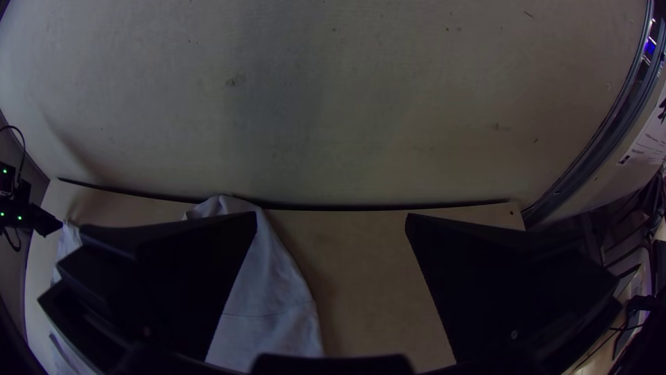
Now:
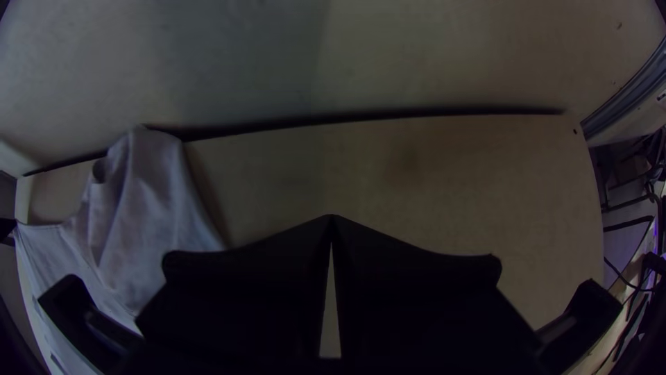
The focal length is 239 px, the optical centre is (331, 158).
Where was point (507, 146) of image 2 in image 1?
hidden
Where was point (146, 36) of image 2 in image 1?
[261, 155]
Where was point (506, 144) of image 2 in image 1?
hidden
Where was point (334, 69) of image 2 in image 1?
[349, 186]
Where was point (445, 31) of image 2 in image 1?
[403, 171]
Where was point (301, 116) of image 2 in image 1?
[329, 205]
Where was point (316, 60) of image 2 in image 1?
[341, 181]
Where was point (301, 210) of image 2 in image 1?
[326, 252]
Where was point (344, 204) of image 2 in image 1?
[348, 251]
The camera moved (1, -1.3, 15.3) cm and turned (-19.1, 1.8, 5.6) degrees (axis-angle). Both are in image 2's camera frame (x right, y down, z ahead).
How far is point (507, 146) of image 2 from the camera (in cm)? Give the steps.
In image 1: hidden, so can't triangulate
Depth ~ 15.0 cm
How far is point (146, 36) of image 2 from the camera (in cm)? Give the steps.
In image 1: (261, 155)
Lens distortion: too large to triangulate
Depth ~ 8.4 cm
